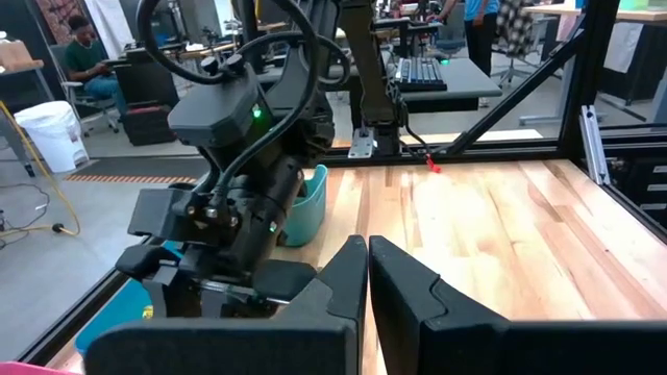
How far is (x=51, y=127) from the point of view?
3228 millimetres

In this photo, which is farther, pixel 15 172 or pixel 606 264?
pixel 15 172

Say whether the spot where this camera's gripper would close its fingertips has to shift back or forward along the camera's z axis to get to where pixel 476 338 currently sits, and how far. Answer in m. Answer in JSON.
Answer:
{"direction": "back", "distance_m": 0.069}

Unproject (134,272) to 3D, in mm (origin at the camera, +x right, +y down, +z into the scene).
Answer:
(-159, 65, 265)

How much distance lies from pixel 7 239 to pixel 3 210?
614 mm

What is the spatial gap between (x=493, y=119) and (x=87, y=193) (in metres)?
3.343

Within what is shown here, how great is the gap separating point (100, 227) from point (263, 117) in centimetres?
266.4

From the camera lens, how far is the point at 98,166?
348.2 cm

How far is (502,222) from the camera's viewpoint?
50.6 cm

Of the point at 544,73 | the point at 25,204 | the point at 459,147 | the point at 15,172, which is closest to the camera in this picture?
the point at 544,73

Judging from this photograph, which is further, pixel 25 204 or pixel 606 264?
pixel 25 204

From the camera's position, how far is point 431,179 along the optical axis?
651 mm

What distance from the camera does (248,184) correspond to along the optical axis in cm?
27.1

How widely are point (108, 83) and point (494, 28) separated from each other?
14.031ft

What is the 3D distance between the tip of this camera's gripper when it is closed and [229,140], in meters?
0.159

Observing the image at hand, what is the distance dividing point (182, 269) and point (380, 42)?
0.479 metres

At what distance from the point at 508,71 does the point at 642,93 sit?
1152 millimetres

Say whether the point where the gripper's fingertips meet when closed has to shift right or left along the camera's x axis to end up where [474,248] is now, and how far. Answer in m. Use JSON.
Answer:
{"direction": "right", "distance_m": 0.180}

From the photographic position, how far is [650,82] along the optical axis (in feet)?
9.776

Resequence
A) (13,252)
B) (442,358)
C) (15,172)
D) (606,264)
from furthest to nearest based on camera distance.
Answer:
(15,172) → (13,252) → (606,264) → (442,358)

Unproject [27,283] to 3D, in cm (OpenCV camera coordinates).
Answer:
(-173.5, 52.4, 187.8)

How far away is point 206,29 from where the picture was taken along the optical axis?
461.4cm

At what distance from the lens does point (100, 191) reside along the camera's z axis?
114.89 inches

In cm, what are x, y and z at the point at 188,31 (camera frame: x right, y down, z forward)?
(-200.8, -215.3, 453.5)

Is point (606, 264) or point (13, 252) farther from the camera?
point (13, 252)

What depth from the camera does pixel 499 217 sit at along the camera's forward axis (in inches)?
20.48

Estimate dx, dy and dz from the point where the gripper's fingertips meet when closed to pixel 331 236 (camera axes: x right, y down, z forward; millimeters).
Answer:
(-17, 52, 409)
